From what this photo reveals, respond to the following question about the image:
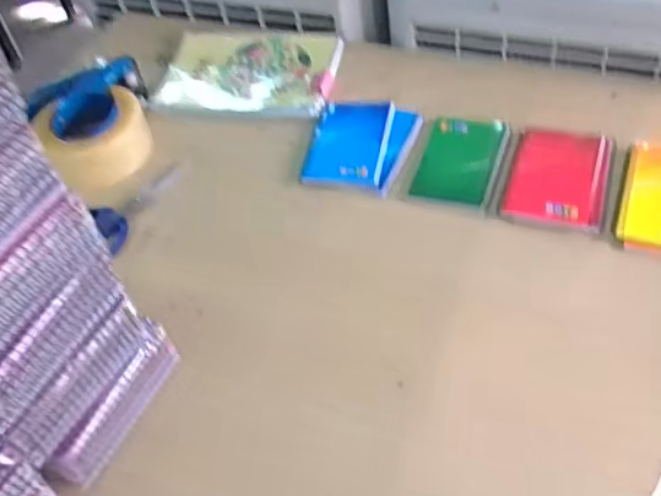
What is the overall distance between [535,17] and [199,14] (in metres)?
0.50

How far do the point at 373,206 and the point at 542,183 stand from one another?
177mm

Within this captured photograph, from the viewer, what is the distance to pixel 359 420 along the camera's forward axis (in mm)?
569

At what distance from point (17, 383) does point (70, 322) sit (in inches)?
2.16

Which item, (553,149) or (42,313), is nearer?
(42,313)

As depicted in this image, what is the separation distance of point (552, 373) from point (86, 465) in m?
0.39

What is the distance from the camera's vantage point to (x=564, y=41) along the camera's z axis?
845 millimetres

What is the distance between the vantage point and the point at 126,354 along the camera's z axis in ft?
1.88

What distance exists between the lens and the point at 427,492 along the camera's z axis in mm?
527

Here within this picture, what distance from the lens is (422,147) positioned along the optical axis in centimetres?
78.7

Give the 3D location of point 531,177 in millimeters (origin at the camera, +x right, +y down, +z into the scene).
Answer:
(210, -74, 730)

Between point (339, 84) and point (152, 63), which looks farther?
point (152, 63)

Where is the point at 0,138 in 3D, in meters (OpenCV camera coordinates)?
(-0.196, -0.065, 0.417)

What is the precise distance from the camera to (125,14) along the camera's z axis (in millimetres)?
1120

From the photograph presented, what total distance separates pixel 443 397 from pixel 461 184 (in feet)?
0.83

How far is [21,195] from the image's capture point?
1.439 ft

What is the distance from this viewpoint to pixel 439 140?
790mm

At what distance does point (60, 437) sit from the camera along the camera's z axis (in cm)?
53.0

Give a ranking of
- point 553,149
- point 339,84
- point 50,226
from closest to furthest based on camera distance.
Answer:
point 50,226 → point 553,149 → point 339,84

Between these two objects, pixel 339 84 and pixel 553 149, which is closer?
pixel 553 149

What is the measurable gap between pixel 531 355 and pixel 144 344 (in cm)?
32.9

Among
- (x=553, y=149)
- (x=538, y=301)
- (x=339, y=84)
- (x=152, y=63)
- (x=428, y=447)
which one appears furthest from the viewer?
(x=152, y=63)

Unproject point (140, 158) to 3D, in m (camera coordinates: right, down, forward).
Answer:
(-0.230, -0.108, 0.849)
